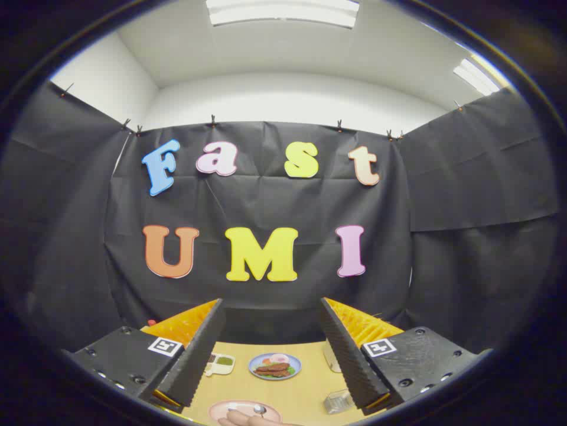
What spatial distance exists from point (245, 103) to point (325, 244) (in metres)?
1.240

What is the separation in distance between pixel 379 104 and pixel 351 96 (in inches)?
11.44

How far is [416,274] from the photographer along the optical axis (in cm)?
84.3

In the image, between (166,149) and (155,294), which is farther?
(166,149)

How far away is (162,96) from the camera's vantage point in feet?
3.798

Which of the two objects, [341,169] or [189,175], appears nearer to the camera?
[189,175]

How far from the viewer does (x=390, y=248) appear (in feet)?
3.087

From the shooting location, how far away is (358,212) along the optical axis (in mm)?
1005

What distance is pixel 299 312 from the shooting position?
82.8 cm

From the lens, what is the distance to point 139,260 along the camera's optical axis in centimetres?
76.0

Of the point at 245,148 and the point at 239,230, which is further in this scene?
the point at 245,148

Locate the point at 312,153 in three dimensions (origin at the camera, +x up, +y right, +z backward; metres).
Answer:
(0.398, 0.172, -1.057)

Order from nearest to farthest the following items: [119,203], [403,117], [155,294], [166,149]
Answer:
1. [155,294]
2. [119,203]
3. [166,149]
4. [403,117]

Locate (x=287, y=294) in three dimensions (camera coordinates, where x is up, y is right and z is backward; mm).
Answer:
(-451, 24, -846)

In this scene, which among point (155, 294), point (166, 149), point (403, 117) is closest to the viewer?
point (155, 294)

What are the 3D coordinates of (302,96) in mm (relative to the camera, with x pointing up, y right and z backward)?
(1064, 160, -1242)

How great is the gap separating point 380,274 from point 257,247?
27.34 inches

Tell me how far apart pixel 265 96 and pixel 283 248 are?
1286 millimetres

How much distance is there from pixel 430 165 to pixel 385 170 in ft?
1.047

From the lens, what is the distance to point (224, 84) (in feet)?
4.033

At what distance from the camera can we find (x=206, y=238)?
2.833ft

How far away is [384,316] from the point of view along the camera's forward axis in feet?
2.757

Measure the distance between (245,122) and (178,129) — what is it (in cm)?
45.4
